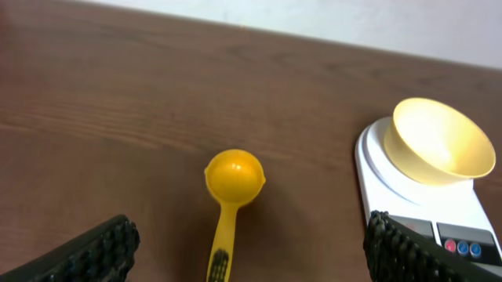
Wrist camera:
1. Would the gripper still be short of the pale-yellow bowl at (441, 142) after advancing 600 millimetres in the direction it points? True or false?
False
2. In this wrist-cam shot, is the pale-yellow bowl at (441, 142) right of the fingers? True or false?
True
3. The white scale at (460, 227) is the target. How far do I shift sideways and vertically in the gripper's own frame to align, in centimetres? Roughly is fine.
To line the gripper up with the white scale at (460, 227) in its own frame, it should move 24 centimetres to the right and 15 centimetres down.
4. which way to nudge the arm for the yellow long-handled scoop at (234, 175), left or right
Hmm, left.
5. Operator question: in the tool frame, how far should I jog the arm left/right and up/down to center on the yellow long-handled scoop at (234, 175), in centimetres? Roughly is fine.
Shift 2 centimetres to the left and 9 centimetres down.
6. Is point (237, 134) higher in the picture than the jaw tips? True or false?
True.
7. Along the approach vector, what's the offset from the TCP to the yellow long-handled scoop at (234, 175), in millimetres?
About 173 millimetres.
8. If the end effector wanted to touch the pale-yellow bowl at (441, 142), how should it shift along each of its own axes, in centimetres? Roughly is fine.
In the end effector's frame, the offset from the fingertips to the pale-yellow bowl at (441, 142) is 25 centimetres to the right, 8 centimetres down and 23 centimetres forward.
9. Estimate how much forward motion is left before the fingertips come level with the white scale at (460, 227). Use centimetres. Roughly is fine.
Around 15 centimetres to go.
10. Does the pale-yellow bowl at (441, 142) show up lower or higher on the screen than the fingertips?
The pale-yellow bowl at (441, 142) is higher in the camera image.
